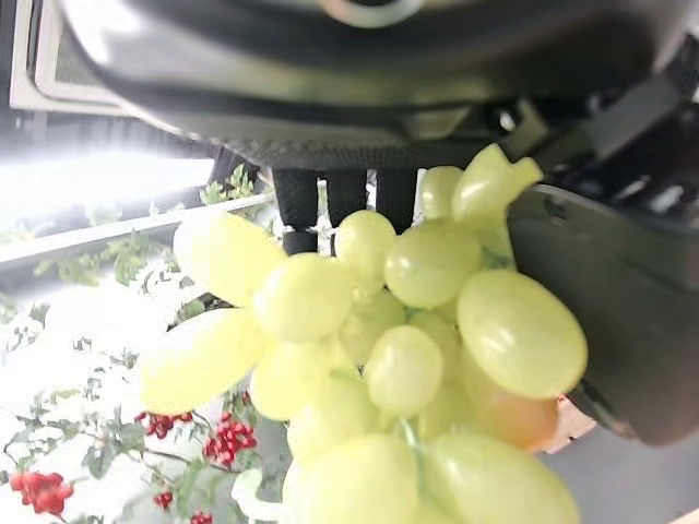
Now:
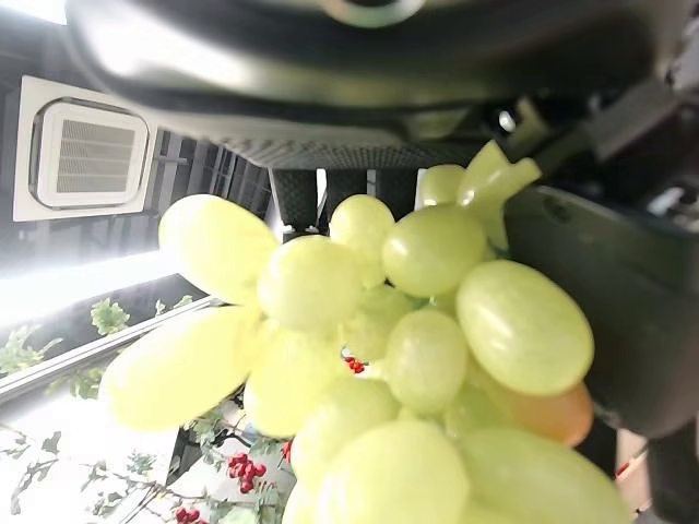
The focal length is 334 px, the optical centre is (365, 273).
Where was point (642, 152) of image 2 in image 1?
on the gripper
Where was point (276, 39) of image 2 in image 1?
on the gripper
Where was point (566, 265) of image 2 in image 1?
on the gripper
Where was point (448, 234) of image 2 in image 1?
moved
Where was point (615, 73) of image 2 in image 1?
on the gripper
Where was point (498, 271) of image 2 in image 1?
moved
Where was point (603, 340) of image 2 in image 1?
on the gripper
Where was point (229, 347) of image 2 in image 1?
moved
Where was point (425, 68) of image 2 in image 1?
on the gripper
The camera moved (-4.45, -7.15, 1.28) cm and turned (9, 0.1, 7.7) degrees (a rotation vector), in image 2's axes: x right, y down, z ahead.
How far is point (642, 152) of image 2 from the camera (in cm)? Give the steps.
In image 1: it moves with the camera, so can't triangulate
Depth ≈ 5.0 cm
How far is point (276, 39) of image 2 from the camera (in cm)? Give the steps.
In image 1: it moves with the camera, so can't triangulate
Depth ≈ 4.4 cm
